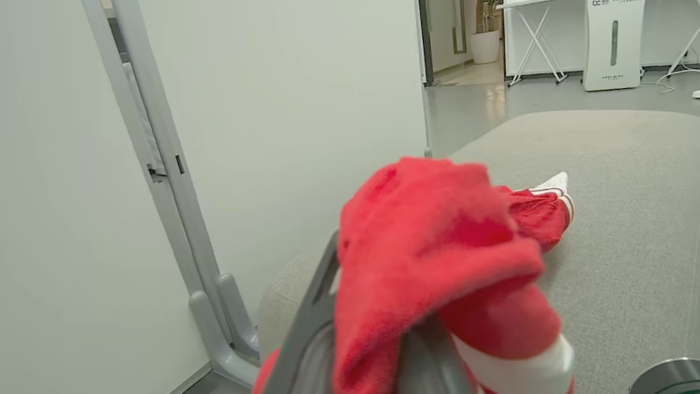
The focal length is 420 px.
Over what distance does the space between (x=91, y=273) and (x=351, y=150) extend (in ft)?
2.321

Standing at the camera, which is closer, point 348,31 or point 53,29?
point 53,29

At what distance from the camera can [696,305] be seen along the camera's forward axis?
0.434 m

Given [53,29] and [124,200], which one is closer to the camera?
[53,29]

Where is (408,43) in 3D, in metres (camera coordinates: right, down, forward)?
(0.187, -0.487, 1.364)

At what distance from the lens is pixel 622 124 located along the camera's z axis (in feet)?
3.329

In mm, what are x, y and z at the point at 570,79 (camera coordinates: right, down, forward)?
(1929, -1033, 3708)

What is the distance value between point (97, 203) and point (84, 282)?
0.422ft

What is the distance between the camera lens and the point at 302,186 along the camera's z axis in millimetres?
1039

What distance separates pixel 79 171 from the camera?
0.650 meters

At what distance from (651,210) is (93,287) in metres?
0.863

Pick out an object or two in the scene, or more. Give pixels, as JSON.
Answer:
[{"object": "fabric", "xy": [431, 265]}]

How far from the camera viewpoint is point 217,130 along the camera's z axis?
0.838 m

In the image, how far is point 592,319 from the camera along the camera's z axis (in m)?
0.413

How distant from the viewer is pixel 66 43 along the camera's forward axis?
0.624 metres

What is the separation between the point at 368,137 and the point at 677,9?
329.5 centimetres

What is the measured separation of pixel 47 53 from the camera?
1.987 feet

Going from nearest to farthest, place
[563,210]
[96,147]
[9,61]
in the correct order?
[563,210] → [9,61] → [96,147]
